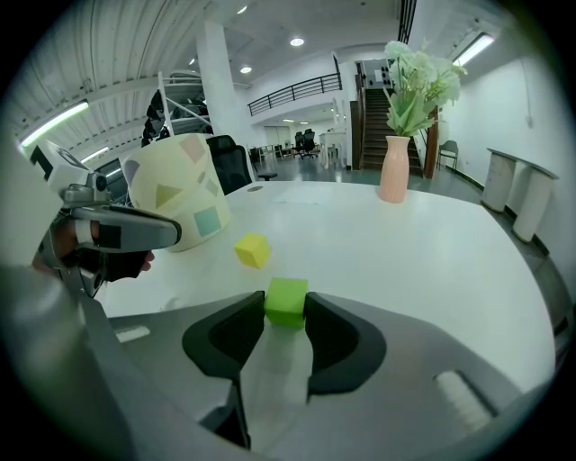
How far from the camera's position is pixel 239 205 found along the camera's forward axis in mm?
355

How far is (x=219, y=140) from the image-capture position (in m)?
1.084

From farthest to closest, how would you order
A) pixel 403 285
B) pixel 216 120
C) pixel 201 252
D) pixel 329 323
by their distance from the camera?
pixel 216 120 → pixel 201 252 → pixel 403 285 → pixel 329 323

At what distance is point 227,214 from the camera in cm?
27.6

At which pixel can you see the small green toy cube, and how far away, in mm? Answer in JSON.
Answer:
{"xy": [288, 301], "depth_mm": 97}

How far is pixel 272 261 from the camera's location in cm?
16.5

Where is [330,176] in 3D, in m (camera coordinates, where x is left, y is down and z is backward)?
(-0.790, -0.896, -2.274)

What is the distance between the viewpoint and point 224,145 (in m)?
1.128

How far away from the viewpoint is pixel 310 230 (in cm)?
20.7

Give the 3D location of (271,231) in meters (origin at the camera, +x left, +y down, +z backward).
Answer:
(0.024, 0.009, -0.221)

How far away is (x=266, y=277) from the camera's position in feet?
0.476

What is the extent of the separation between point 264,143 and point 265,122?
1092mm

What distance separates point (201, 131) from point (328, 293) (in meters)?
2.305

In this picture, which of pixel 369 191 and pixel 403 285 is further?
pixel 369 191

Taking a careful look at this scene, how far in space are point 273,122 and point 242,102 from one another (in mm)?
1959

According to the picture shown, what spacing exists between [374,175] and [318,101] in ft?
15.189

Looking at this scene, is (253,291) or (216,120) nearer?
(253,291)

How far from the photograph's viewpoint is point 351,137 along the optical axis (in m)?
2.025
